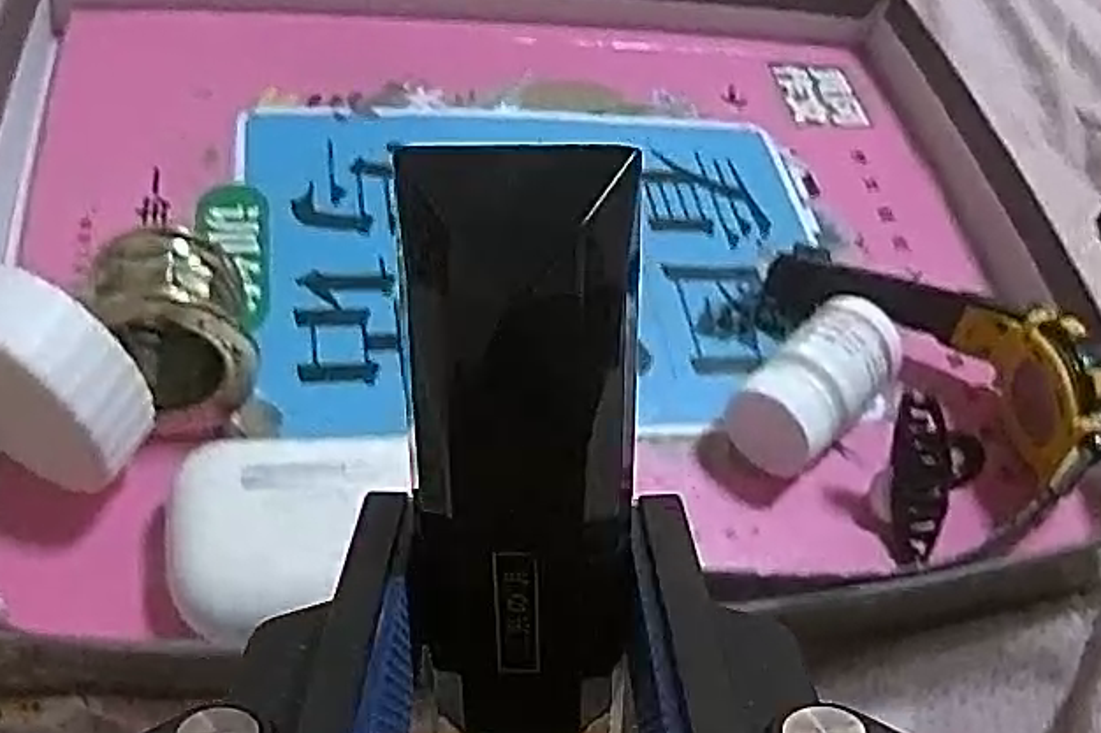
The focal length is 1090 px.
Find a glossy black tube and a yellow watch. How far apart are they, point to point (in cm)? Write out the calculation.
Glossy black tube: pixel (521, 378), depth ≈ 9.8 cm
Yellow watch: pixel (1054, 396), depth ≈ 25.7 cm
Difference in the image plane ≈ 13.8 cm
Depth difference = 25.7 - 9.8 = 15.9 cm
Straight-line distance = √(difference in the image plane² + depth difference²) = √(13.8² + 15.9²) = 21.1 cm
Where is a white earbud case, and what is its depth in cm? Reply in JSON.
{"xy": [271, 528], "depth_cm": 20.4}
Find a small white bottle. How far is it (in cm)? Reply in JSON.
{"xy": [808, 387], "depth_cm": 24.9}
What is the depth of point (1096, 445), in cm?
24.3
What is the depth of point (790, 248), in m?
0.317
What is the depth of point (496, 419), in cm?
9.8
